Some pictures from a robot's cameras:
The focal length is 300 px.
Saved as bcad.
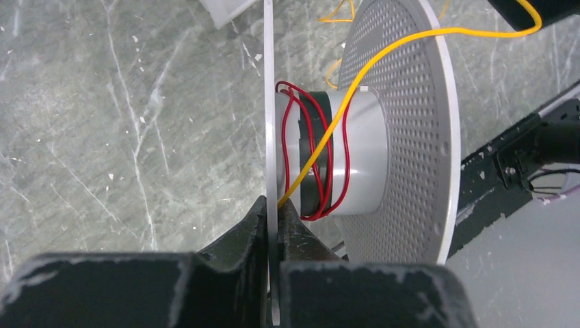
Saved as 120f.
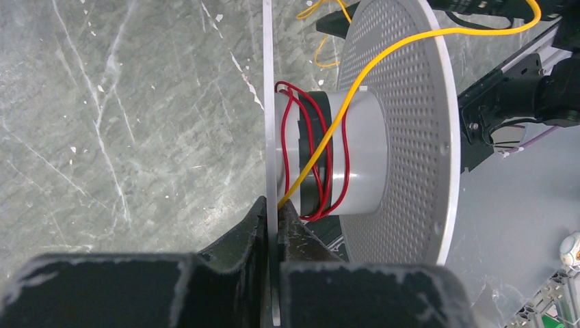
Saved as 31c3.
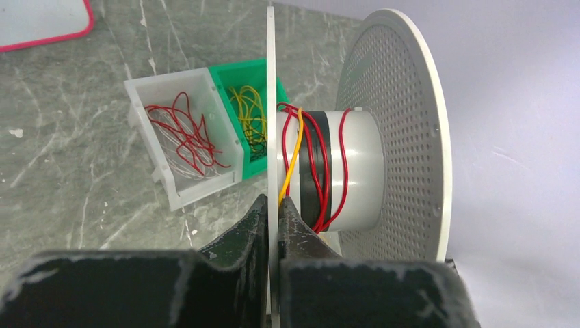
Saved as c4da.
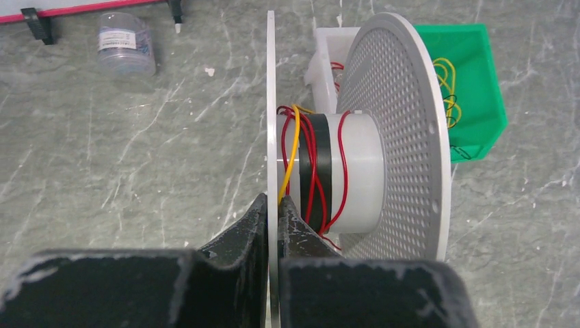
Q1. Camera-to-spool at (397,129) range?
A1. 14.9 cm

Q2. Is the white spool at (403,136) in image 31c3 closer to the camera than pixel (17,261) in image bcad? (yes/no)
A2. Yes

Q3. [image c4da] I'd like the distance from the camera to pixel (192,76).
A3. 38.3 cm

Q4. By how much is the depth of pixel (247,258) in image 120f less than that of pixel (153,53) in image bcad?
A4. 23.6 cm

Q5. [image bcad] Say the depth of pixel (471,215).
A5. 44.8 cm

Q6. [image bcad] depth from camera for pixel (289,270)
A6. 3.4 cm

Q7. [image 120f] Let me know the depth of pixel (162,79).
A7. 31.5 cm

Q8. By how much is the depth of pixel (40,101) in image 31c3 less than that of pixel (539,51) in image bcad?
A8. 7.8 cm

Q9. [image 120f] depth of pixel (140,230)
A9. 33.2 cm

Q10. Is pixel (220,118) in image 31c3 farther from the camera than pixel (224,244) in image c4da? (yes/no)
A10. Yes

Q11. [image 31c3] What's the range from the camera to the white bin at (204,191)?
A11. 44.4 cm

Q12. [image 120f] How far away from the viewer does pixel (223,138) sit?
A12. 34.8 cm

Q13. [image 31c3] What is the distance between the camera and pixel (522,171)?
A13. 64.4 cm

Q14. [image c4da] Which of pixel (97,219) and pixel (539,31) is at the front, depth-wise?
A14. Pixel (97,219)

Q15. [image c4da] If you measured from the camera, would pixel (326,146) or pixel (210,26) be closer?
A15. Pixel (326,146)

